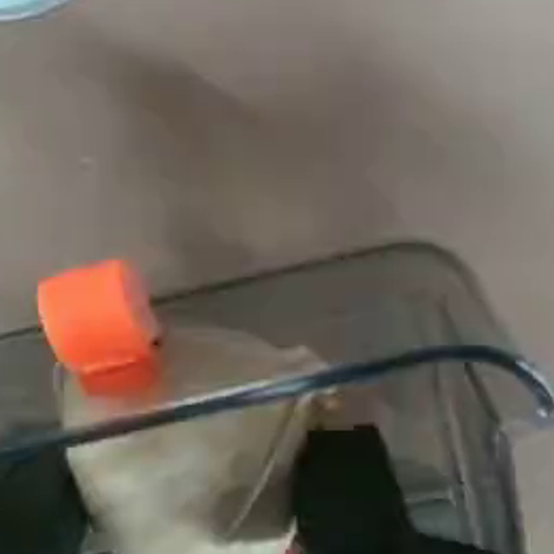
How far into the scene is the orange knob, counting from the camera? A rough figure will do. Around 0.13 meters
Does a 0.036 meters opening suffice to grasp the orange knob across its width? Yes
